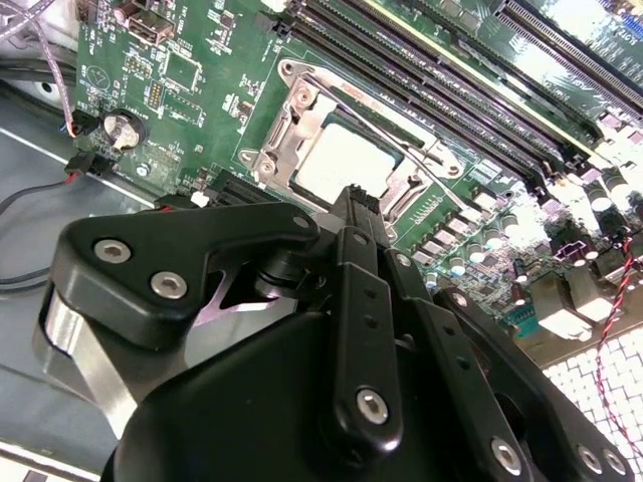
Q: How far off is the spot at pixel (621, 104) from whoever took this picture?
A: 158 mm
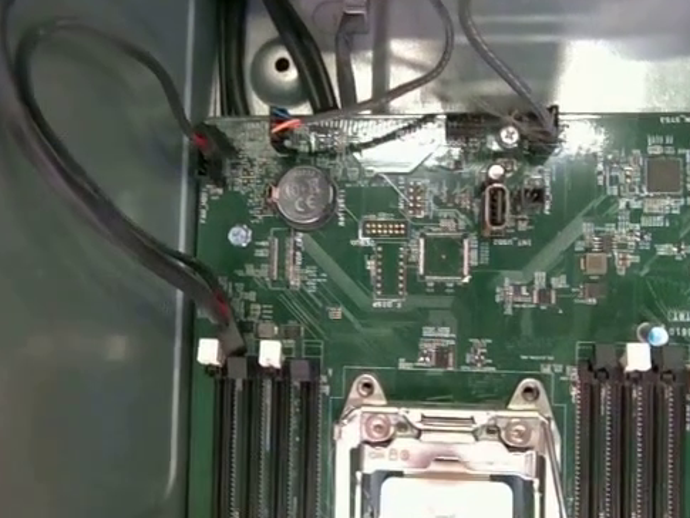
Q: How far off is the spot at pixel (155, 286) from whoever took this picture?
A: 182 mm
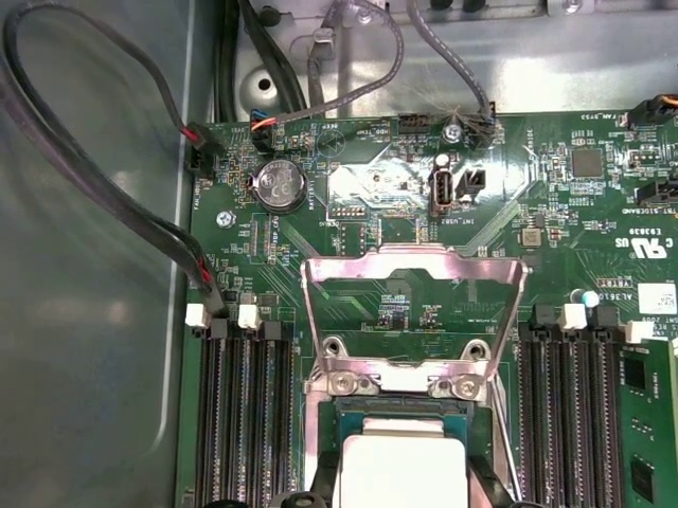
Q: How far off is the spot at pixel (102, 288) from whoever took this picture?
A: 130 mm
